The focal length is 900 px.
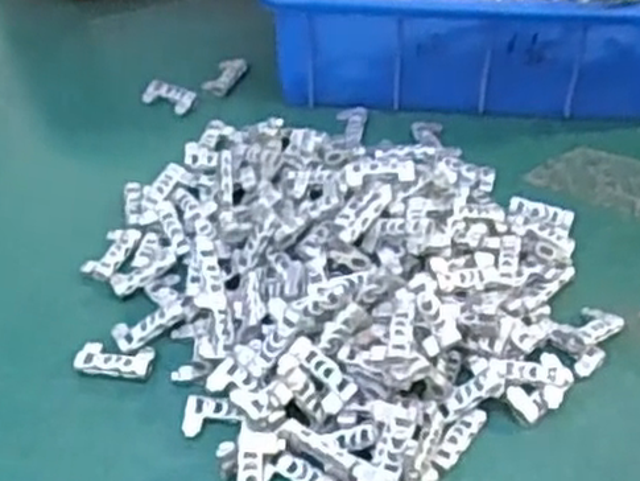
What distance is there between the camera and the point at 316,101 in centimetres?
49.8

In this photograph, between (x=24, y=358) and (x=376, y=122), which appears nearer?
(x=24, y=358)

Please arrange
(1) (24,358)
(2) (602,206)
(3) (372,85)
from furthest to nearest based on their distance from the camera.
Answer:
(3) (372,85)
(2) (602,206)
(1) (24,358)

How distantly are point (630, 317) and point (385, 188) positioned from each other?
12.0 centimetres

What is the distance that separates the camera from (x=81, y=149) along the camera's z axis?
1.579 ft

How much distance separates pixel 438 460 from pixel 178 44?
32.3 cm

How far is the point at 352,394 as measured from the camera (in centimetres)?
34.2

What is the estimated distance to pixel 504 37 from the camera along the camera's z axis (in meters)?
0.461

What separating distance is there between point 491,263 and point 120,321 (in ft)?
0.524

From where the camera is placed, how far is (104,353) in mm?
371

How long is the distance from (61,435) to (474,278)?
0.572 ft

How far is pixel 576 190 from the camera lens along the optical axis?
44.6cm

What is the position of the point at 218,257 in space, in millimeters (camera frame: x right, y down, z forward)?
(-44, 7, 394)

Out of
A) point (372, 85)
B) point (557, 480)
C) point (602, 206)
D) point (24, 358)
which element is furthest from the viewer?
point (372, 85)

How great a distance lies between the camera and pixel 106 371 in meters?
0.366

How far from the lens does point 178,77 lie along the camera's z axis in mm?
523

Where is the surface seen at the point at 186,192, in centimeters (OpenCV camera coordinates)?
(-6.4, -2.3, 43.7)

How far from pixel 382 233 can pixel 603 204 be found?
13.2 cm

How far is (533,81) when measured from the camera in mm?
477

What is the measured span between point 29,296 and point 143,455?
103 mm

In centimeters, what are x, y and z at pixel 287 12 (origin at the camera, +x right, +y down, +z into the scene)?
(-1.7, -11.6, 46.1)

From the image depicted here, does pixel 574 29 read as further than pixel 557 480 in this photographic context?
Yes

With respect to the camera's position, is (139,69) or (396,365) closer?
(396,365)
